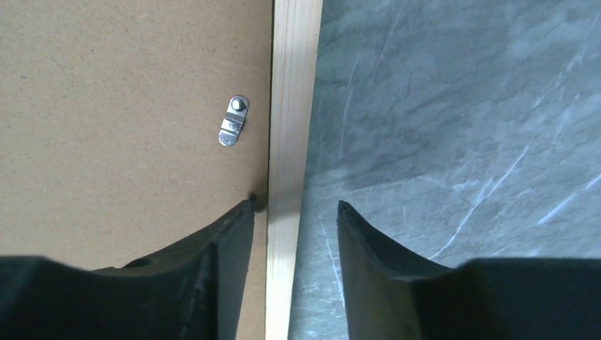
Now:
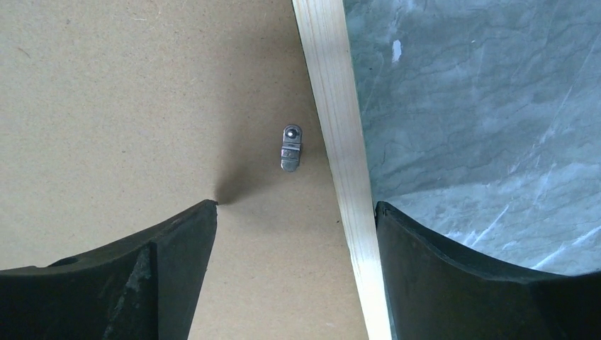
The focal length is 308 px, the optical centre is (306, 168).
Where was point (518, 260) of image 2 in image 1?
[531, 210]
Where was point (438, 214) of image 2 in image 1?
[458, 159]
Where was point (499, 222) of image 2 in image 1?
[517, 166]
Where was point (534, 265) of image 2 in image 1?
[544, 216]
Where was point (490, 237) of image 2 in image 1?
[507, 185]
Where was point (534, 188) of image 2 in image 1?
[554, 125]
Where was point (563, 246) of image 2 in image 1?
[575, 191]
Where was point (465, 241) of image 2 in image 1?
[481, 192]
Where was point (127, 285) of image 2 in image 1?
on the gripper
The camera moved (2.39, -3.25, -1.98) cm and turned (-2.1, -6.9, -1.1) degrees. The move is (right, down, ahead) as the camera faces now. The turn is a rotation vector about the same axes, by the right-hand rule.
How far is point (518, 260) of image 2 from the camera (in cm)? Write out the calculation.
Same point in image 1: (531, 210)
Lens distortion: small
With the camera's turn undone = (531, 210) rotated by (2.1, 6.9, 1.1) degrees = (591, 207)
Parallax in x = 591 − 518 = 73 px
Pixels from centre = 591 − 306 = 285 px
Depth = (focal length × move right − pixels from centre × move ahead) ÷ parallax = (308 × 2.39 − 285 × (-1.98)) ÷ 73 = (736.12 − (-564.3)) ÷ 73 = 1300.42 ÷ 73 = 17.8 cm
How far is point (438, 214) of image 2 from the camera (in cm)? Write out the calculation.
Same point in image 1: (458, 159)
Lens distortion: small
With the camera's turn undone = (458, 159) rotated by (2.1, 6.9, 1.1) degrees = (508, 150)
Parallax in x = 508 − 438 = 70 px
Pixels from centre = 508 − 306 = 202 px
Depth = (focal length × move right − pixels from centre × move ahead) ÷ parallax = (308 × 2.39 − 202 × (-1.98)) ÷ 70 = (736.12 − (-399.96)) ÷ 70 = 1136.08 ÷ 70 = 16.2 cm
